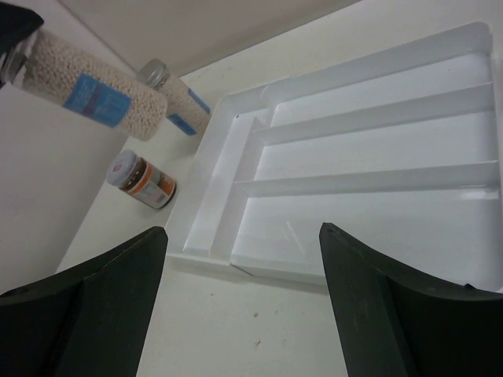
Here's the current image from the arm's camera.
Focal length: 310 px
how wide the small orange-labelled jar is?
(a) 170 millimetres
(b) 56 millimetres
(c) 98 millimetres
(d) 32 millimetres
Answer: (b) 56 millimetres
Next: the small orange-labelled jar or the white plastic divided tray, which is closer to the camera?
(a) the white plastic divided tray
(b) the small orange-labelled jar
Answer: (a) the white plastic divided tray
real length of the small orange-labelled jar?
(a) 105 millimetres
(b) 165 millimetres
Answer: (a) 105 millimetres
